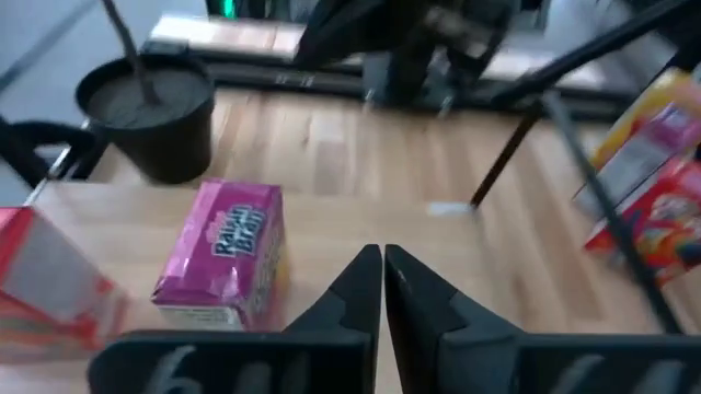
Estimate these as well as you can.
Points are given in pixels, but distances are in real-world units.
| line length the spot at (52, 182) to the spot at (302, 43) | 27.8 centimetres |
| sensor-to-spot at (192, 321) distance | 15.7 centimetres |
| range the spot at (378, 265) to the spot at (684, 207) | 35.2 centimetres |
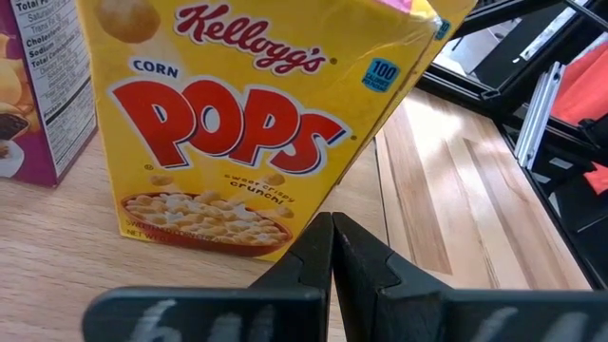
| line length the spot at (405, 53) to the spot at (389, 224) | 20.6 centimetres |
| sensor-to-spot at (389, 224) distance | 26.3 centimetres |
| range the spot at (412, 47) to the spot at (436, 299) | 6.0 centimetres |
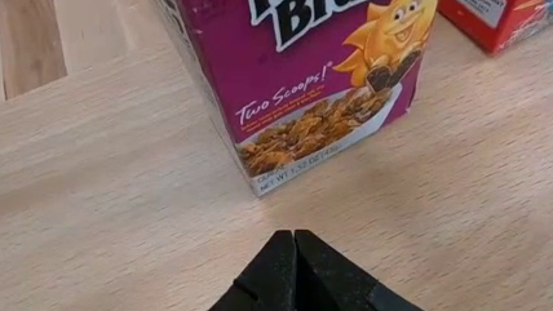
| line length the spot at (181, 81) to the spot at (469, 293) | 15.2 centimetres |
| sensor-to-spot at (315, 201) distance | 16.6 centimetres |
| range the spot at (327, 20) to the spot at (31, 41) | 26.8 centimetres |
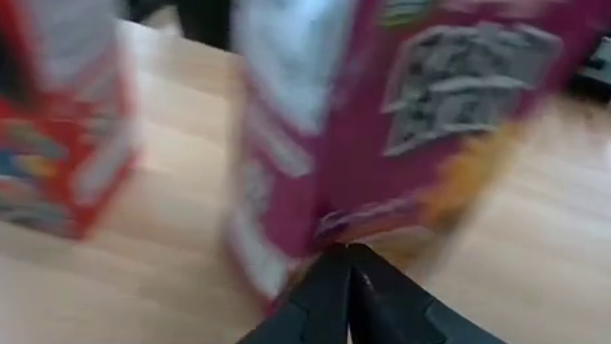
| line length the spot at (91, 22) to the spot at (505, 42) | 10.4 centimetres |
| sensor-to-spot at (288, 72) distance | 9.3 centimetres |
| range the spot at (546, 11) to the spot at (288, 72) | 5.3 centimetres |
